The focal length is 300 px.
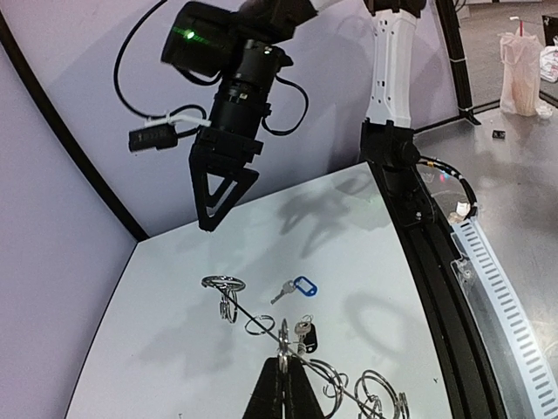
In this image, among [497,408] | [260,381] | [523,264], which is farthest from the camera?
[523,264]

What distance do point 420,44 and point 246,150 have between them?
54.0 centimetres

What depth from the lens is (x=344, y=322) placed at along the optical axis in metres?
0.390

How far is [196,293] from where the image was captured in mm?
573

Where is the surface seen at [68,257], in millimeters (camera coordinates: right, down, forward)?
(-524, 116, 631)

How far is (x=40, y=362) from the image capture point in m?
0.455

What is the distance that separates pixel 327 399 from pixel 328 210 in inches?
14.39

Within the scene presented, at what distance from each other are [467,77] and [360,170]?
35.7 cm

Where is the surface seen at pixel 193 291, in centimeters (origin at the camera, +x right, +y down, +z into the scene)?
(-16.4, 16.4, 57.9)

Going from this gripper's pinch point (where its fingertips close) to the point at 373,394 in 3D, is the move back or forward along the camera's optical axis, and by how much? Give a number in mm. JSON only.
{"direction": "forward", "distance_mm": 202}

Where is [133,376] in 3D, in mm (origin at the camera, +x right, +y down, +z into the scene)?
(-263, 308, 458)

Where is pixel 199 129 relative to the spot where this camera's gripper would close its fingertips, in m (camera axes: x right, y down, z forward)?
(-0.080, -0.137, 0.200)

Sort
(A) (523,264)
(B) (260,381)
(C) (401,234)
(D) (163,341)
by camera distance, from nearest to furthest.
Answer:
(B) (260,381), (A) (523,264), (C) (401,234), (D) (163,341)

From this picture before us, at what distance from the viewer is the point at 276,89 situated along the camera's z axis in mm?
639

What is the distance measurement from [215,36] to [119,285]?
705mm

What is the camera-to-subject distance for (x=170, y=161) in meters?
0.760

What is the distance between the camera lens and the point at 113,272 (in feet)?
2.507

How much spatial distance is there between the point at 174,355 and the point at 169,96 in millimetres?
567

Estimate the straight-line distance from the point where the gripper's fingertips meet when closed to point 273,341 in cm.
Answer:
35.0

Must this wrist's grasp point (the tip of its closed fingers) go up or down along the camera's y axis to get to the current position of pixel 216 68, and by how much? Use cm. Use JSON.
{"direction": "up", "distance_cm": 19.8}

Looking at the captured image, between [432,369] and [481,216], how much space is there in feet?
0.855

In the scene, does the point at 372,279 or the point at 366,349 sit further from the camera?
the point at 372,279

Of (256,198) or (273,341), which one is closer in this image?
(273,341)

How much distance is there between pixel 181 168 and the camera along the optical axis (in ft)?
2.540

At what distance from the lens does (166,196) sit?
831 mm

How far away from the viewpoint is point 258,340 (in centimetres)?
42.8

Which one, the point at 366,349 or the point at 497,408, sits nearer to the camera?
the point at 497,408
